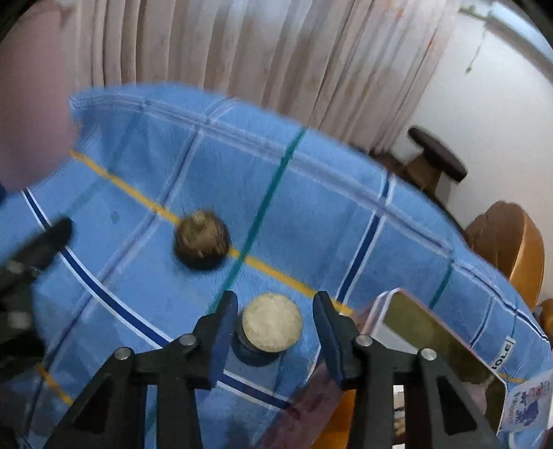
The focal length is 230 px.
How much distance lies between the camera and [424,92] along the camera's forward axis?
5.116ft

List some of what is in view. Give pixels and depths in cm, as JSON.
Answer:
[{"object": "metal tin", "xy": [432, 338], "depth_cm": 12.1}, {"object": "dark brown round fruit", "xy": [202, 240], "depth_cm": 13.6}]

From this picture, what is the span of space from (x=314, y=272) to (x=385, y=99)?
184.1cm

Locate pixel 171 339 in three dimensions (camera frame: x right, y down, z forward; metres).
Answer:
(-0.063, 0.067, 0.111)

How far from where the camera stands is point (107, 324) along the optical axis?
4.00 inches

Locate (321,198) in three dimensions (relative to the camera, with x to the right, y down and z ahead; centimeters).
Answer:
(3.1, -1.8, 15.6)

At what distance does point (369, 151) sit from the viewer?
1951 millimetres

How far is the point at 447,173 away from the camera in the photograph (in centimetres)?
132.6

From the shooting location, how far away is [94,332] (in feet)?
0.311

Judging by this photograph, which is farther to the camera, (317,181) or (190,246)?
(317,181)

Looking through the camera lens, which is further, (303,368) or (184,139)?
(184,139)

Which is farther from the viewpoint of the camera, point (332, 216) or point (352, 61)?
point (352, 61)

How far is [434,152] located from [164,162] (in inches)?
69.52

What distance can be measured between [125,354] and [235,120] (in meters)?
0.176

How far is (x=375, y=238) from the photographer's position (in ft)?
0.494

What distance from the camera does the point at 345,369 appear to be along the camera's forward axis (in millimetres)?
61

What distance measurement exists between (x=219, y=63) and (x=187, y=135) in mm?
830

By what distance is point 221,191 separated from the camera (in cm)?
16.3
